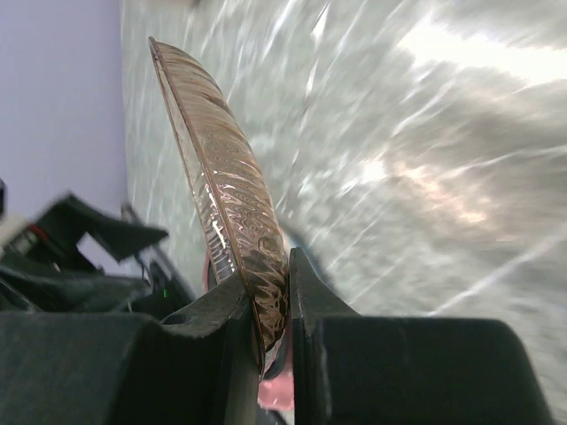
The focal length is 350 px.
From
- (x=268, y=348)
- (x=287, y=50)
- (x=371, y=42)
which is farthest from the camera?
(x=287, y=50)

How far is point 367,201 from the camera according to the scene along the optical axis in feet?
0.862

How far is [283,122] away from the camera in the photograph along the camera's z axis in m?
0.320

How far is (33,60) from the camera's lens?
58.2 centimetres

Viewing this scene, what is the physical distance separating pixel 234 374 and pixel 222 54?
37.1cm

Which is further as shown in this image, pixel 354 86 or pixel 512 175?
pixel 354 86

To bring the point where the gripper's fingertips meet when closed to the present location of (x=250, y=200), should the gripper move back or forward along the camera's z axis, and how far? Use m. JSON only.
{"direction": "back", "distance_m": 0.030}

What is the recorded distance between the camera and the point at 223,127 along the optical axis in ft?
0.410

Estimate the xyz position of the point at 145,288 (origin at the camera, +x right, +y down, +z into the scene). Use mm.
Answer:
(-137, 73, 328)

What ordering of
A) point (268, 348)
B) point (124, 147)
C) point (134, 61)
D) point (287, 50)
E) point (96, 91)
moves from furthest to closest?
1. point (124, 147)
2. point (96, 91)
3. point (134, 61)
4. point (287, 50)
5. point (268, 348)

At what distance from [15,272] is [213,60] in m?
0.284

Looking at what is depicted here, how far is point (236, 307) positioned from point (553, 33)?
0.189m

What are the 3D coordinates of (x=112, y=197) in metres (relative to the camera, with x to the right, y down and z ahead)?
(-0.399, -0.029, 0.775)

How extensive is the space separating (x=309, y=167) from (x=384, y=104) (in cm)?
9.0

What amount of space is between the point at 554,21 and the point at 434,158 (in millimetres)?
85

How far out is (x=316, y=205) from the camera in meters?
0.306

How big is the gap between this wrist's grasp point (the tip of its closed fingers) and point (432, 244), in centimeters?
12.7

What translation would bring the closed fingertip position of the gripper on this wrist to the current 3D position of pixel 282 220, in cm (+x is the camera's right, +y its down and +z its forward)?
(-0.3, -0.8, 19.9)

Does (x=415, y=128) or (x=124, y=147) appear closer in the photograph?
(x=415, y=128)

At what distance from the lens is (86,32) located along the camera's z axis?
60.9 cm

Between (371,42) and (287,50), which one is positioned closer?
(371,42)

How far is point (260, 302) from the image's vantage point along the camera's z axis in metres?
0.108

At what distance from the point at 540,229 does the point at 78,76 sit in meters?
0.734

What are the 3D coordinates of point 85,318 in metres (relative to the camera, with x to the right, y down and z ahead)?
(-0.020, 0.011, 0.034)

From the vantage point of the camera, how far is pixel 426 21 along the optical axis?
20.4cm

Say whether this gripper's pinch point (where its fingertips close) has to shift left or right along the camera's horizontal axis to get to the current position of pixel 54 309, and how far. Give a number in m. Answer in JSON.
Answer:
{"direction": "left", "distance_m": 0.207}

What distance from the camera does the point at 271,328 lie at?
11.1 centimetres
